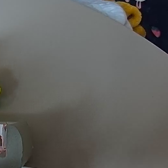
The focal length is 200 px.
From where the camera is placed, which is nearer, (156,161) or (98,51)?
(156,161)

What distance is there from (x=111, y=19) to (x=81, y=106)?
0.15 metres

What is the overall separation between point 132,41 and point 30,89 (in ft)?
0.47

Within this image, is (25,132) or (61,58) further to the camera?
(61,58)

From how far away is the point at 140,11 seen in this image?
39.5cm

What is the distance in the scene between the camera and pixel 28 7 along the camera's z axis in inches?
11.93

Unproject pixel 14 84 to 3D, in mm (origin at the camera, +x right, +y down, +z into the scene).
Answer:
(-76, 0, 211)

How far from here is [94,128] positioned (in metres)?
0.18

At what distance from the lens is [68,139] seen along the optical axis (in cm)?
17.5

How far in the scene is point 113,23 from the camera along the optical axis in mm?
271

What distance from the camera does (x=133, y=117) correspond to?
190mm

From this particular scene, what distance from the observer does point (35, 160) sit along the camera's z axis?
0.533ft

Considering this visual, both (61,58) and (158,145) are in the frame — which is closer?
(158,145)

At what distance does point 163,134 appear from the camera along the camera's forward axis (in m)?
0.18

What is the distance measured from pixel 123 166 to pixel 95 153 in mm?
29

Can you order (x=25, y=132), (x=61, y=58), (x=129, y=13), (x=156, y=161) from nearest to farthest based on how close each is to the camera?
(x=25, y=132), (x=156, y=161), (x=61, y=58), (x=129, y=13)

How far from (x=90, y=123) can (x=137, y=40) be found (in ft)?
0.44

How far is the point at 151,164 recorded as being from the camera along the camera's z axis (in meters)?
0.16

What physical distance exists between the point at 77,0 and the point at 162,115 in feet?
1.02

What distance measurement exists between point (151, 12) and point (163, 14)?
0.084ft

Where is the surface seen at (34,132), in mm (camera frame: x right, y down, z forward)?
(-46, 45, 178)

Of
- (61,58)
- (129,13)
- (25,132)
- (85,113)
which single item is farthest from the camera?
(129,13)

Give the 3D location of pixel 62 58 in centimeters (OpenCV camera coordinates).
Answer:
(-2.4, -3.0, 23.2)
